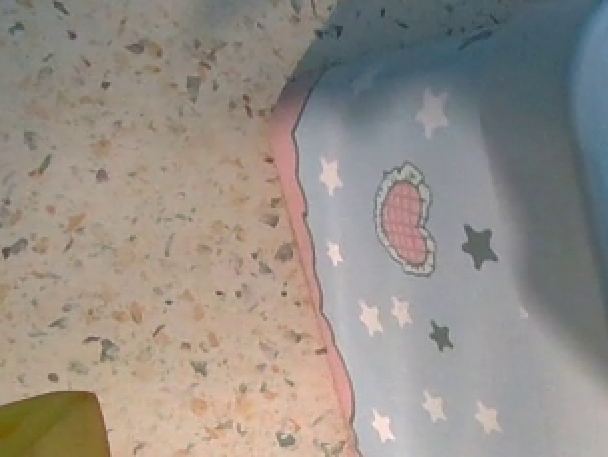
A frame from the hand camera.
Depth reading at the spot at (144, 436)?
It's 13.8 cm away.
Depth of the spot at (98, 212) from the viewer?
Approximately 13.1 cm.
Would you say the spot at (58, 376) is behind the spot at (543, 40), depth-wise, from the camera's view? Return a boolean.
true
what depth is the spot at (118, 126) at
The camera is 13.2 cm from the spot at (118, 126).
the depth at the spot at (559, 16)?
Its depth is about 8.6 cm.
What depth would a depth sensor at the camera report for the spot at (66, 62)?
The spot at (66, 62) sits about 12.7 cm away.
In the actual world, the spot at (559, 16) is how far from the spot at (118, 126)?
Looks like 7.6 cm.
